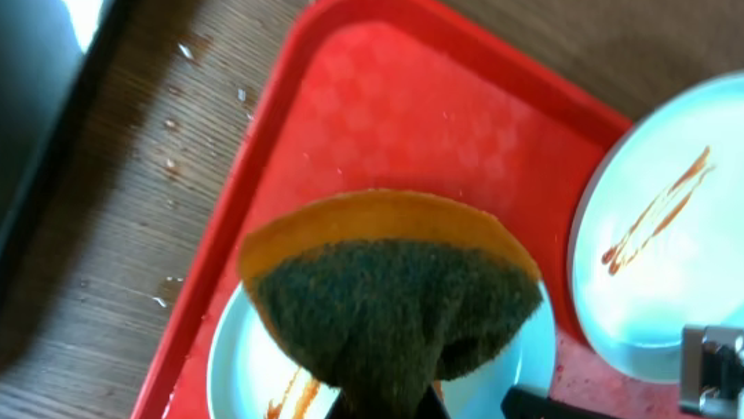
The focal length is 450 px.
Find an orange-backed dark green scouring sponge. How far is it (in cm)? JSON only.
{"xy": [391, 277], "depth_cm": 7.6}
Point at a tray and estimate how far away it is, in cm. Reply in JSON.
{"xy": [407, 106], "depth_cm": 22.9}
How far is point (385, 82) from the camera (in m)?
0.22
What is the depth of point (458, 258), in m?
0.08
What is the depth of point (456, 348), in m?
0.08
